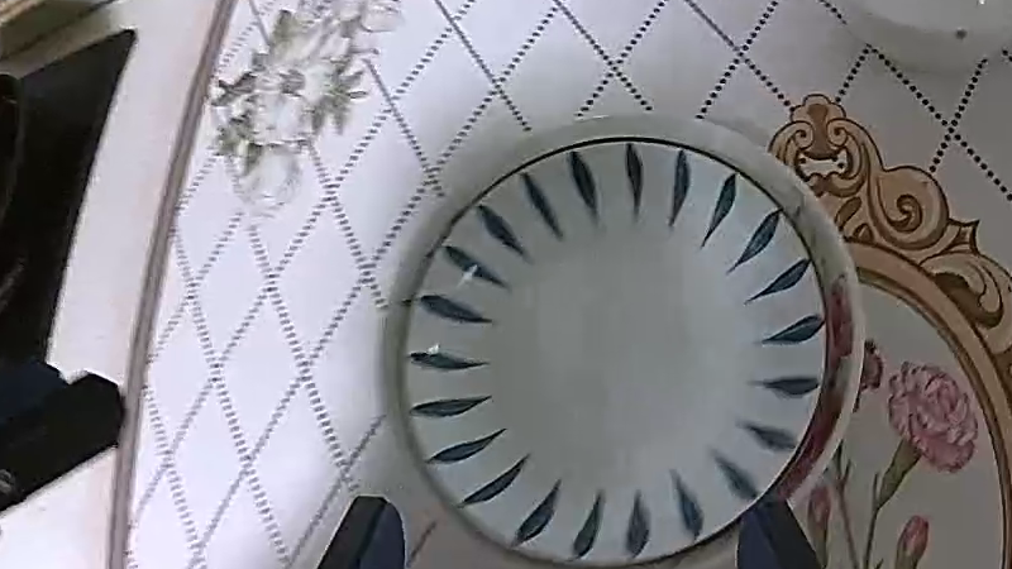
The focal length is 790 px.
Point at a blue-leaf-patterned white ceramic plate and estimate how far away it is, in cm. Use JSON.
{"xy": [619, 350], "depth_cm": 33.1}
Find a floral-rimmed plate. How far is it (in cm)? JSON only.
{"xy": [836, 331], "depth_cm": 28.2}
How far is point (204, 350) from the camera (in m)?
0.428
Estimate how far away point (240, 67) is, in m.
0.495
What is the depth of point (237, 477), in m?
0.395
